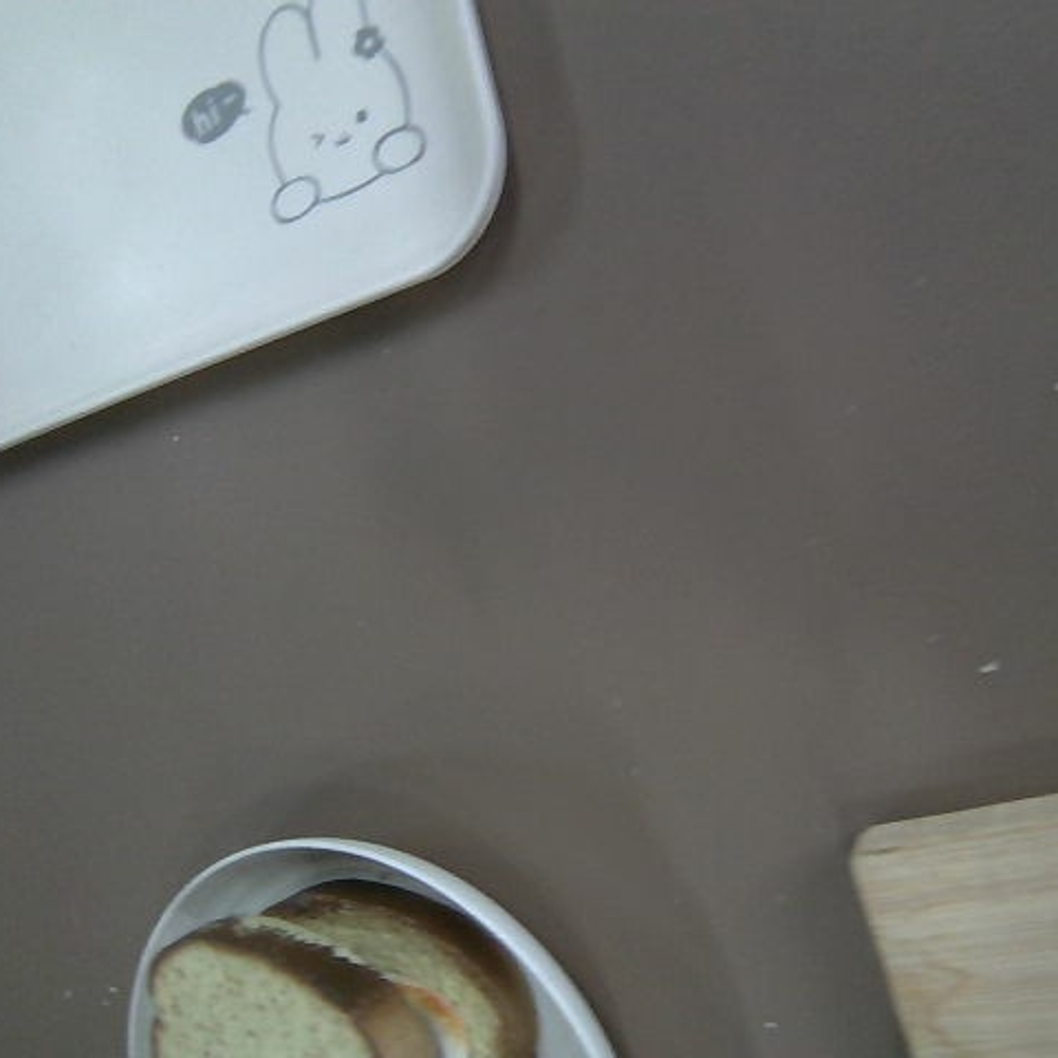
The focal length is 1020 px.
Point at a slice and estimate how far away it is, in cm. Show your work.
Pixel: (243, 990)
Opposite edges: (150, 988), (397, 988)
Span in the image = 397 - 150 = 247 px
Real span ≈ 7.2 cm
Depth = focal length * real span / span in the image = 1020 * 7.2 / 247 = 29.7 cm
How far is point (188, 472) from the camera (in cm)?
35.6
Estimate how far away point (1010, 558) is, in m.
0.246
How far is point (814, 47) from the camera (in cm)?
25.2
